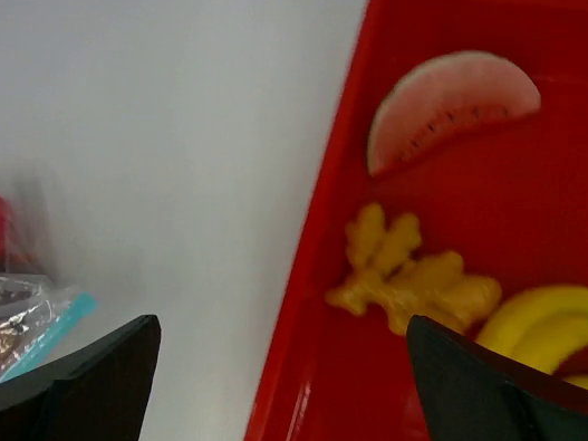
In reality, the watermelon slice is 6 cm wide.
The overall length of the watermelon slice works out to 13 cm.
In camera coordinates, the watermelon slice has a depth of 35 cm.
